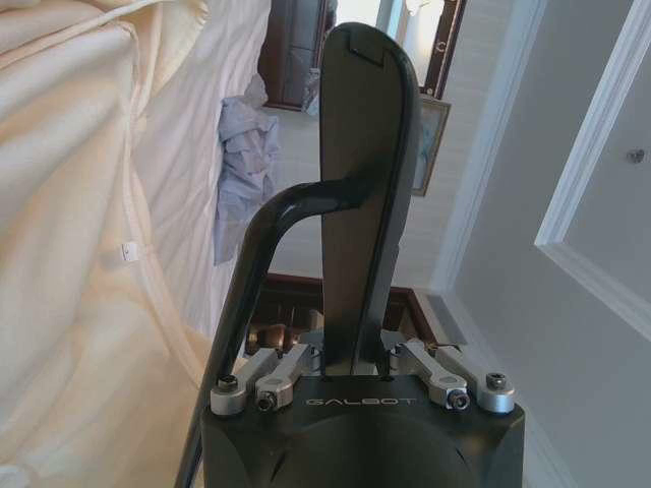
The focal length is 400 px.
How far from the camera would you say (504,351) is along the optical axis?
3006mm

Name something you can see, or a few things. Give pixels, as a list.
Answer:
- clothes hanger (267, 220)

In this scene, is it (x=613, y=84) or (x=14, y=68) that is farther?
(x=613, y=84)

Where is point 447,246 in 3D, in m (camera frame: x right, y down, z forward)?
(1.133, -0.028, 3.832)

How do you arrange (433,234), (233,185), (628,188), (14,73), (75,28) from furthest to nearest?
1. (433,234)
2. (628,188)
3. (233,185)
4. (75,28)
5. (14,73)

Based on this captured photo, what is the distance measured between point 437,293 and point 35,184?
13.151ft

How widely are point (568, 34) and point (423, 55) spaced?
960mm

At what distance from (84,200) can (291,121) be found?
10.535 feet

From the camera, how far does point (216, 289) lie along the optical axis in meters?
1.07

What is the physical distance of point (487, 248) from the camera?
3404 millimetres

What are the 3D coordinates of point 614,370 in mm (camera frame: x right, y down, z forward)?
(1467, 621, 2040)

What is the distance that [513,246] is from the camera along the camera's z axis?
119.49 inches

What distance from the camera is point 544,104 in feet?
9.32

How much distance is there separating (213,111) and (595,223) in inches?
98.19

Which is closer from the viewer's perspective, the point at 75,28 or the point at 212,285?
the point at 75,28

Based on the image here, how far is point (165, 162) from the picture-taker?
449 mm

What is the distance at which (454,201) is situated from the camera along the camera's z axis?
3638 mm

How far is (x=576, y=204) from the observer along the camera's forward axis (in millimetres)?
2591
